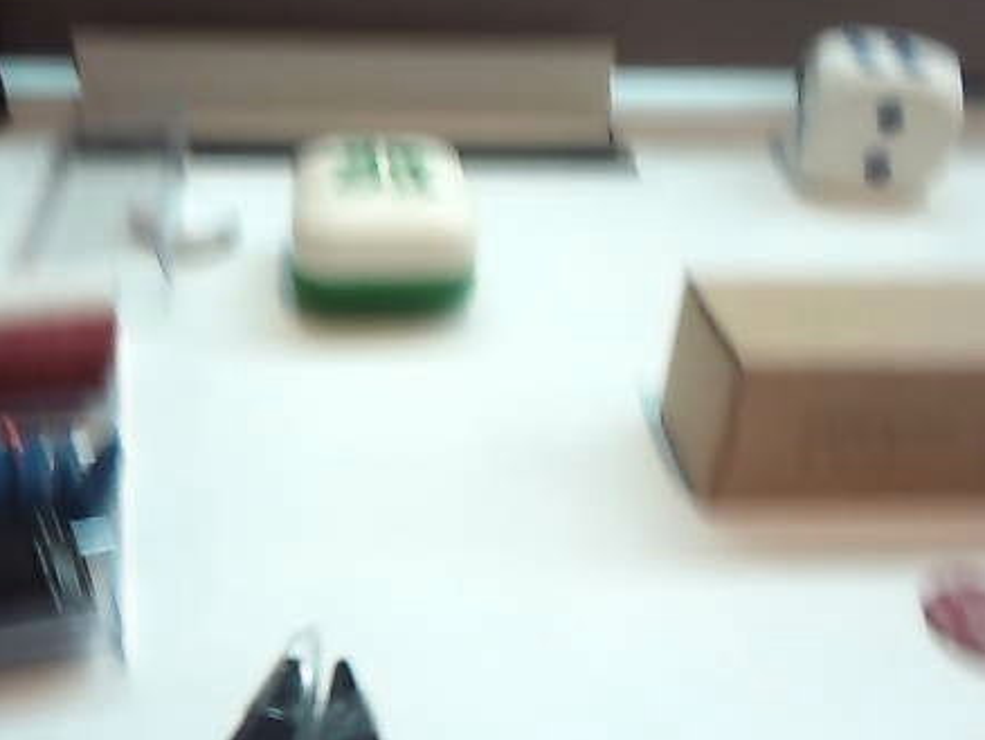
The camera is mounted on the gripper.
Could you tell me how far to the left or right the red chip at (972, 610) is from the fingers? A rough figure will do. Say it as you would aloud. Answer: right nineteen centimetres
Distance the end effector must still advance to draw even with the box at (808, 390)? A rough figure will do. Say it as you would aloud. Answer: twenty-two centimetres
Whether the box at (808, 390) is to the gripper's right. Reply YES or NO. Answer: YES
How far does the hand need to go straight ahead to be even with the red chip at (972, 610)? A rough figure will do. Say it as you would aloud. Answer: eighteen centimetres
